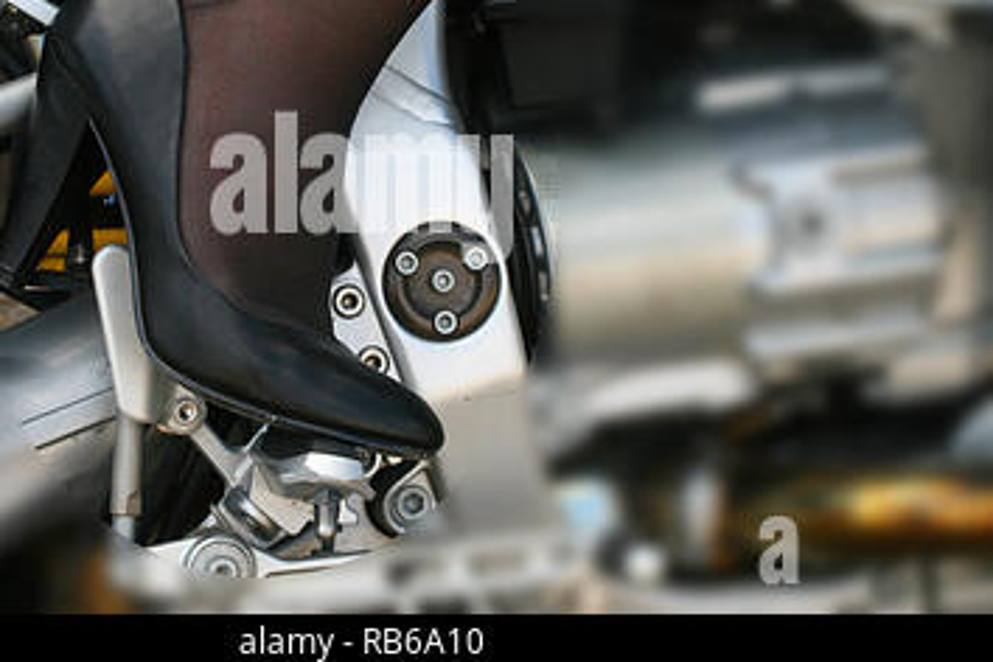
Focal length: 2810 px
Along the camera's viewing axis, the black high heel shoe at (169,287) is 1.21 m out.
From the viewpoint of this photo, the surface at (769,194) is 1.19 m away.
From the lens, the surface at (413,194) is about 1.26 m away.
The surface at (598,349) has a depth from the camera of 1.22 m.
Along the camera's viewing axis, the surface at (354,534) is 1.31 m out.
